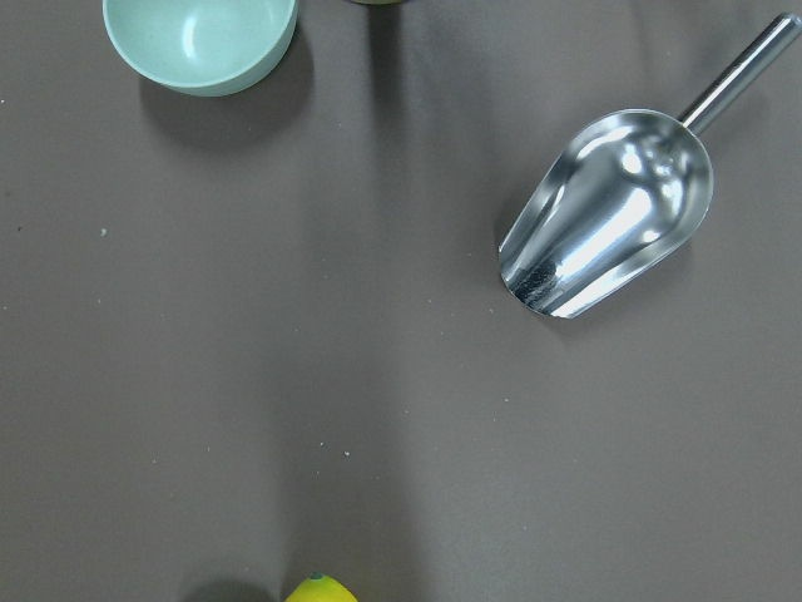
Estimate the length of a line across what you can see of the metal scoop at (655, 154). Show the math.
Real size ≈ 8.6 cm
Opposite edges: (624, 111), (701, 219)
Size in the image = sqrt((701 - 624)^2 + (219 - 111)^2) = 133 px
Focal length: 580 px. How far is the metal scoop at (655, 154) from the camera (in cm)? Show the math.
Distance from the camera = focal length * real size / size in the image = 580 * 8.6 / 133 = 37.5 cm
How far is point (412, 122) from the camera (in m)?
0.425
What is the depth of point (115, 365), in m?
0.427
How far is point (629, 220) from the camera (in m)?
0.382
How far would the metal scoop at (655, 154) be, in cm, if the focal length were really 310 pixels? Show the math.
Distance from the camera = focal length * real size / size in the image = 310 * 8.6 / 133 = 20.0 cm
